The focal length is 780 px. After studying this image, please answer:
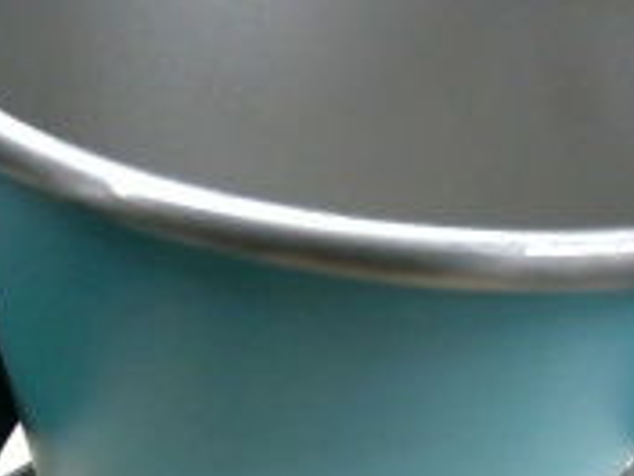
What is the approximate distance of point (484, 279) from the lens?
0.142ft

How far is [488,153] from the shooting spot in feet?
0.367

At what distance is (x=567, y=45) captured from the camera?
9.9cm

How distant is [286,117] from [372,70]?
0.015 m

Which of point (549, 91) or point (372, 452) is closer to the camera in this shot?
point (372, 452)

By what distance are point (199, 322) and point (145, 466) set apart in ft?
0.062

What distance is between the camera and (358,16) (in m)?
0.113

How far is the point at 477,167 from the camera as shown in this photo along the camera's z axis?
0.114 metres

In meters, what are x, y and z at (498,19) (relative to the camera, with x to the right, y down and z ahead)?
(0.024, -0.029, 0.105)

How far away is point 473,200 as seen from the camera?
0.115 metres

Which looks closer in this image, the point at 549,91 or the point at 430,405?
the point at 430,405

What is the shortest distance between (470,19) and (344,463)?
71 millimetres

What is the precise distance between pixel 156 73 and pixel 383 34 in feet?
0.110

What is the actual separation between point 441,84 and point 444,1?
1.2cm

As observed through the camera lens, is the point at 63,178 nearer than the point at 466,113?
Yes

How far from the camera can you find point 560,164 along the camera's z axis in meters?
0.102

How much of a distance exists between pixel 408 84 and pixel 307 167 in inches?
0.79

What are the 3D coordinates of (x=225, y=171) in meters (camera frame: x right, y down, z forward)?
(-0.014, -0.010, 0.118)

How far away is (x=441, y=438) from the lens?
5.4cm

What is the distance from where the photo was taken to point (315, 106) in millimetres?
119

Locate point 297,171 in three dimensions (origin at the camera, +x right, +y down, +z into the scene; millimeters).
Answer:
(-3, -11, 123)
